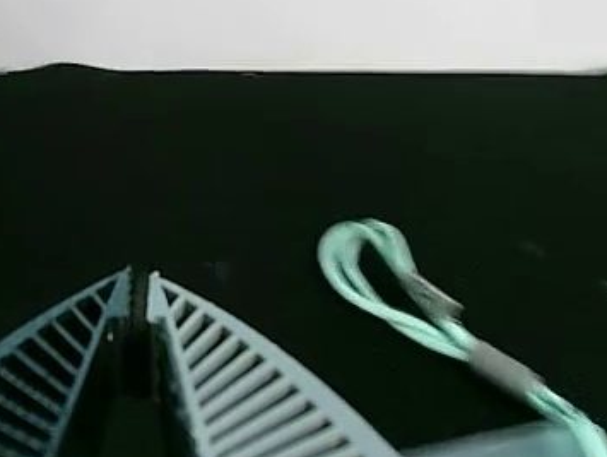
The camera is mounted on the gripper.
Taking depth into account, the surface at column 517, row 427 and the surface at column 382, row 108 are 19 cm apart.
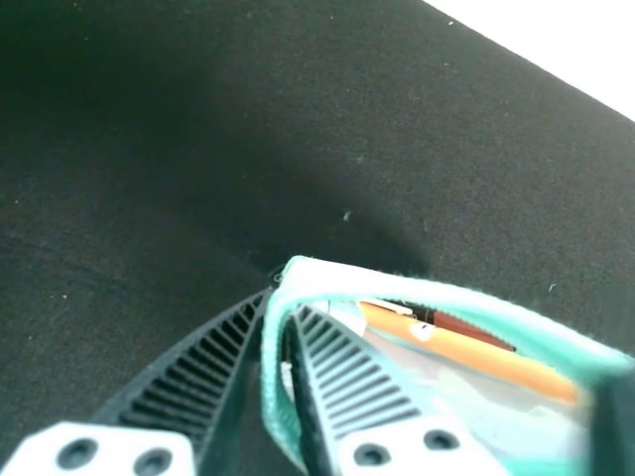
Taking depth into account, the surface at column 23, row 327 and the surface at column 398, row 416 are 21 cm apart.
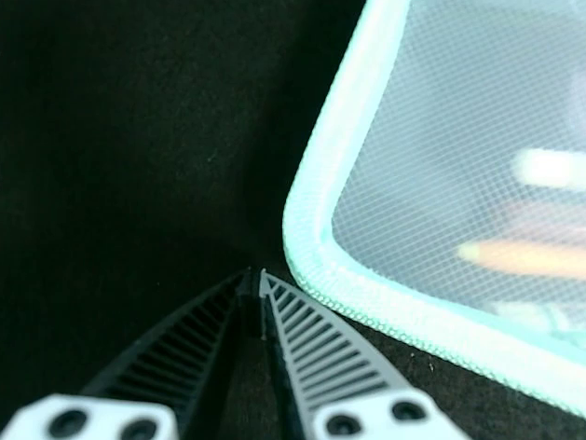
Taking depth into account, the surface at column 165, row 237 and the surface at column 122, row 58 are 6 cm apart.
